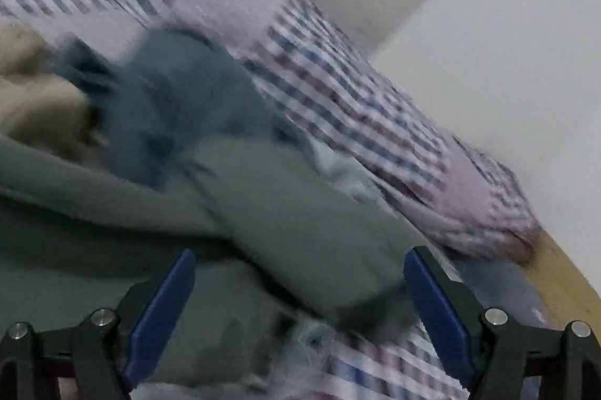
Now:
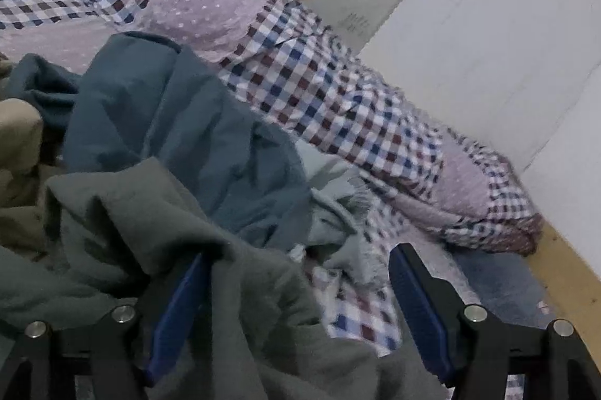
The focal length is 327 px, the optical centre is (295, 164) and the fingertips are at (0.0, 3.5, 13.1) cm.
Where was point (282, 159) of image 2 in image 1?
[302, 155]
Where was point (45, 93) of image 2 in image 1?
[86, 75]
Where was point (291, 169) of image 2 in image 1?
[309, 166]
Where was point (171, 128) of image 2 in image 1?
[206, 120]
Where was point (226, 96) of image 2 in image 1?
[253, 93]
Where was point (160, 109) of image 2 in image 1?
[196, 100]
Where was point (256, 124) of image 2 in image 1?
[280, 121]
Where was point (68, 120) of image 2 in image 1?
[107, 103]
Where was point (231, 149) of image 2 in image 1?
[256, 143]
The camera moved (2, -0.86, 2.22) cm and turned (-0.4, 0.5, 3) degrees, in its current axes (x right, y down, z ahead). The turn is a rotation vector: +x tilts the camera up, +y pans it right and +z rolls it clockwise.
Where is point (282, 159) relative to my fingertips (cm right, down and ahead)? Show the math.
Match in image 1: (302, 155)
Lens distortion: small
Without the rotation = (302, 155) rotated by (0.4, -0.5, -3) degrees = (299, 152)
Disparity in x = 299 - 282 = 17 px
Pixels from centre = 299 - 295 = 4 px
Depth = (focal length * move right - pixels from centre * move ahead) / disparity = (327 * 2 - 4 * 2.22) / 17 = (654 - 8.88) / 17 = 645.12 / 17 = 37.9 cm
Right of the camera = (x - centre x) * depth / focal length = (282 - 295) * 37.9 / 327 = -1.5 cm
Down from the camera = (y - centre y) * depth / focal length = (159 - 164) * 37.9 / 327 = -0.6 cm
Offset = (right, down, depth) - fingertips = (-1.5, -0.6, 37.9) - (0.0, 3.5, 13.1) = (-1.5, -4.1, 24.8) cm
Is that point where the fingertips would close? no
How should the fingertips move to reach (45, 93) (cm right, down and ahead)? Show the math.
Match in image 1: (86, 75)
Lens distortion: too large to triangulate
Depth by eye ~ 19.2 cm
Right of the camera ~ -19.3 cm
Down from the camera ~ -5.5 cm
Offset = (right, down, depth) - fingertips = (-19.3, -5.5, 19.2) - (0.0, 3.5, 13.1) = (-19.3, -9.0, 6.1) cm
Is that point where the fingertips would close? no
